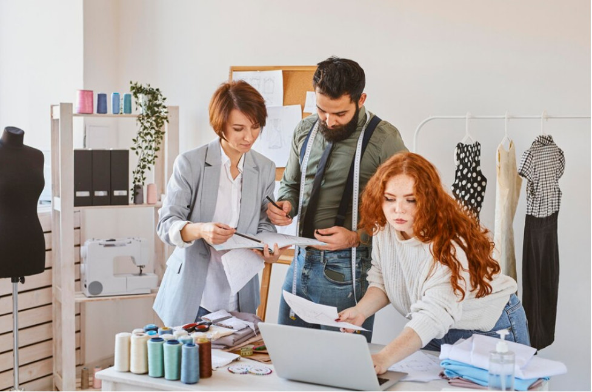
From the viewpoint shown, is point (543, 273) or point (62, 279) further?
point (62, 279)

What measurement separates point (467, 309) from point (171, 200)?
3.45 ft

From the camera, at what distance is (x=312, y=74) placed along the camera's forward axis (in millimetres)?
3590

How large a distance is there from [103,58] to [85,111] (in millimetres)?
686

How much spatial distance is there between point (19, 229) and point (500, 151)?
227 cm

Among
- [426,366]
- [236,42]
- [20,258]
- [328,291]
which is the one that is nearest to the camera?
[426,366]

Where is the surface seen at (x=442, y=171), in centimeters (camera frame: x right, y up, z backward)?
(72, 12, -331)

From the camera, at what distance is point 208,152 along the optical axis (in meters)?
2.38

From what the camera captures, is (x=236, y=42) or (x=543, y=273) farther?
(x=236, y=42)

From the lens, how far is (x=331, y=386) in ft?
5.90

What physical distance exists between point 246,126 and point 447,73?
1342 millimetres

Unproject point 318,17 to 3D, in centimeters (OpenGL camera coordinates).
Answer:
(12, 96, -362)

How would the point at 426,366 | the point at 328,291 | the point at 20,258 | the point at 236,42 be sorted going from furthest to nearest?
the point at 236,42
the point at 20,258
the point at 328,291
the point at 426,366

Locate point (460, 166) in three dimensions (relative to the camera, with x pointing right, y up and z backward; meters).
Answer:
(0.73, 0.13, -2.96)

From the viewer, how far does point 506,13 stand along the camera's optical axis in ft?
10.2

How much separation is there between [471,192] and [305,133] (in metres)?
0.84

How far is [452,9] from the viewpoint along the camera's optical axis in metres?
3.24

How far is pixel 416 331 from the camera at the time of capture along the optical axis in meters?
1.89

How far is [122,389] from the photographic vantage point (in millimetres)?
1858

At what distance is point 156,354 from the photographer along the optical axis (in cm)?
184

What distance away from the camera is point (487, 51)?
315 centimetres

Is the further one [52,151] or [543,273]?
[52,151]

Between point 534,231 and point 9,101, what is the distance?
127 inches
